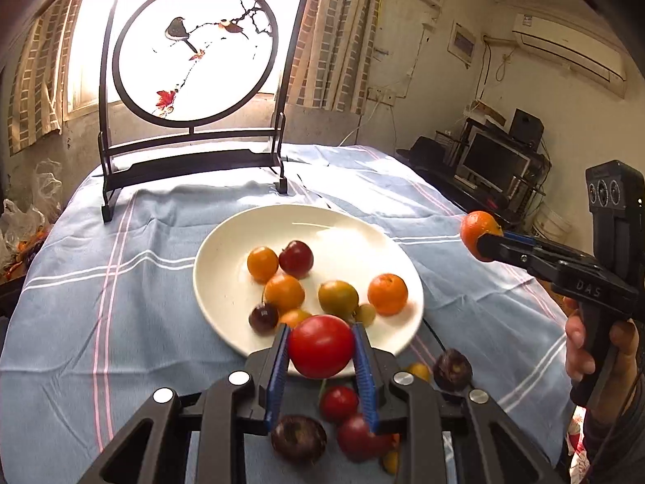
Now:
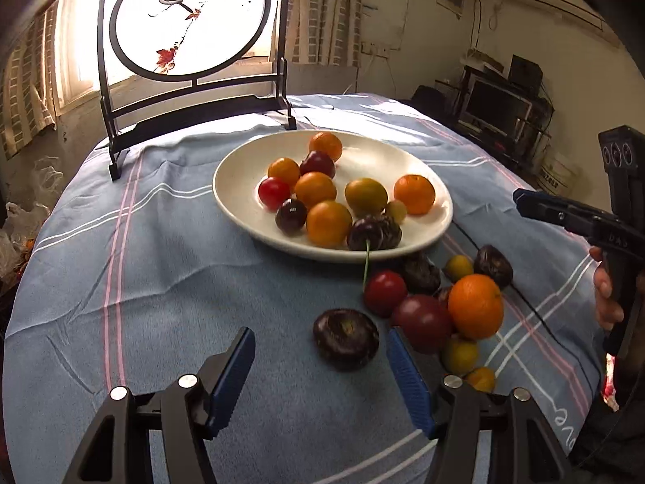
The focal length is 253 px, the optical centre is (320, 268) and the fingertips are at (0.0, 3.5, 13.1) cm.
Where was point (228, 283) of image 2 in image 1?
[202, 379]
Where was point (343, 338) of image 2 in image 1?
[295, 443]
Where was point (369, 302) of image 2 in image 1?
[323, 412]
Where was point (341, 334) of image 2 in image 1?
[293, 441]
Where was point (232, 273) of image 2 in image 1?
[206, 370]
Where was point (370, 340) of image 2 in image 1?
[317, 447]
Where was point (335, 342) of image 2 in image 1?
[287, 447]
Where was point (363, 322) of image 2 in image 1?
[314, 431]
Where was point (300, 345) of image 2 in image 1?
[260, 443]
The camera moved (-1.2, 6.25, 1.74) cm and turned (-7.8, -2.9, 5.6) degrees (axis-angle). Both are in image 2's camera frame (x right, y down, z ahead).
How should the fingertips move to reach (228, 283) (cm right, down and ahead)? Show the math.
Match in image 1: (202, 379)
Lens distortion: too large to triangulate
Depth by eye: about 17.5 cm
Right of the camera: about -6.7 cm
Down from the camera: about 1.1 cm
From the fingertips = (right, down, depth) - fingertips = (-6.7, 1.1, 17.5) - (0.0, 3.5, 13.1) = (-6.7, -2.4, 4.4) cm
Would closing now pinch that exact spot? no
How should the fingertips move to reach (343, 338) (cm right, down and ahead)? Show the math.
Match in image 1: (295, 443)
Lens distortion: too large to triangulate
Depth by eye: about 14.4 cm
Right of the camera = (x - centre x) * depth / focal length = (343 - 320) * 14.4 / 253 = 1.3 cm
Down from the camera = (y - centre y) * depth / focal length = (338 - 268) * 14.4 / 253 = 4.0 cm
From the fingertips = (right, down, depth) - fingertips = (1.3, 4.0, 14.4) - (0.0, 3.5, 13.1) = (1.3, 0.5, 1.3) cm
Would closing now pinch that exact spot? maybe
